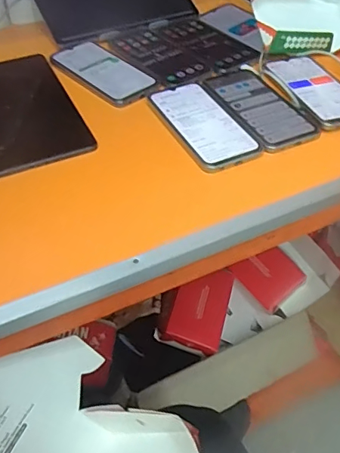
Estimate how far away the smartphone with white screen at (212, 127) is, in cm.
58.2
